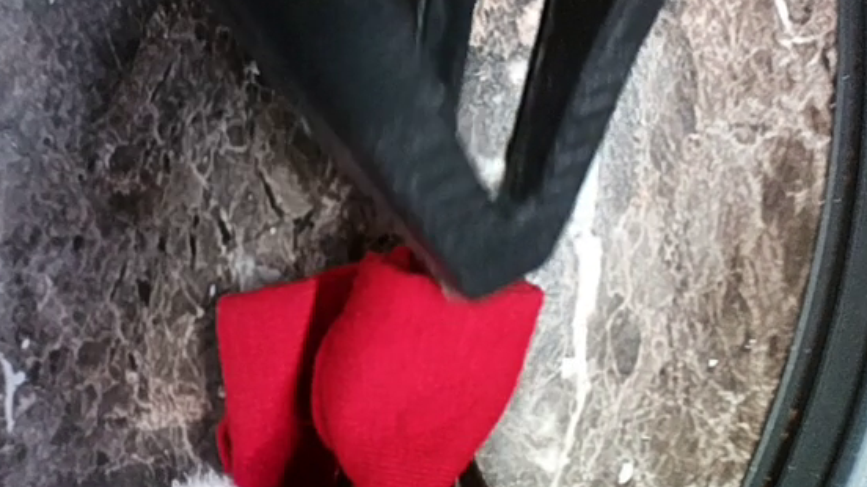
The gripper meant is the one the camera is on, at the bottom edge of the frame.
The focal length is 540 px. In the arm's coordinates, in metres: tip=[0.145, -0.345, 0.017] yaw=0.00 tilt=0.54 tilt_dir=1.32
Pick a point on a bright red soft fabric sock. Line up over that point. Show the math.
Bright red soft fabric sock: pixel (404, 371)
Spot straight below the gripper: (408, 467)
Offset right in the image: about -0.002 m
Offset up in the image: about 0.023 m
Image right, in the arm's axes = (cos(yaw), sin(yaw)) = (cos(0.00), sin(0.00)) = (1.000, 0.000)
Image up, in the arm's axes = (-sin(yaw), cos(yaw)) = (0.000, 1.000)
Move = offset right * image right + offset up * image up = -0.002 * (1.000, 0.000) + 0.023 * (0.000, 1.000) = (-0.002, 0.023) m
Target = tip + move = (0.145, -0.345) + (-0.002, 0.023) = (0.143, -0.322) m
Length of the move = sqrt((-0.002)^2 + 0.023^2) = 0.023 m
Already lined up (within 0.02 m)? 0.023 >= 0.02, so no
